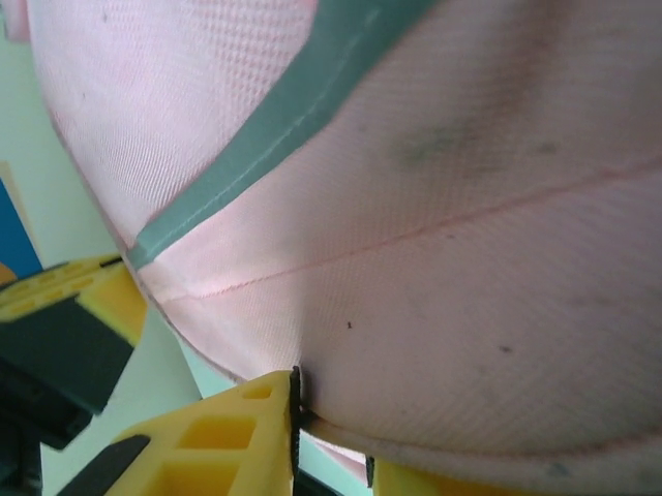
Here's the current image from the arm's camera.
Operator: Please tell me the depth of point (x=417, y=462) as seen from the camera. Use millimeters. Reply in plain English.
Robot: The camera sees point (x=417, y=462) at a depth of 57 mm.
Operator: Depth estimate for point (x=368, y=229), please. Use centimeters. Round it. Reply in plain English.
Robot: The z-distance from the camera to point (x=368, y=229) is 7 cm.
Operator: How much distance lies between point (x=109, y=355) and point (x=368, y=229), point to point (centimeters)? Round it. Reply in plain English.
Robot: The straight-line distance between point (x=109, y=355) and point (x=368, y=229) is 17 cm.
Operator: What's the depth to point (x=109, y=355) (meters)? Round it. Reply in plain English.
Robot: Point (x=109, y=355) lies at roughly 0.18 m from the camera.
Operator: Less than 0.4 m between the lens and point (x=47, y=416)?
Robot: yes
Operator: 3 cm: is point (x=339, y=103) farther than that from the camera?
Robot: yes
